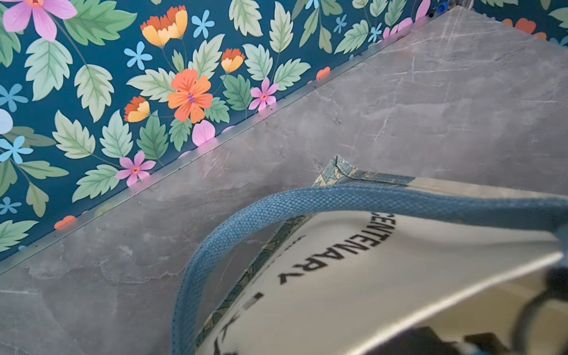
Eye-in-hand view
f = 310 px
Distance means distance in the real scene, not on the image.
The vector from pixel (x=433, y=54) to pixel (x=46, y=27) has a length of 60.3 cm.
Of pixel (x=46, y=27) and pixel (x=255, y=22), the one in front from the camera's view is pixel (x=46, y=27).
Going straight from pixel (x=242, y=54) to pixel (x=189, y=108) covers 10.9 cm.
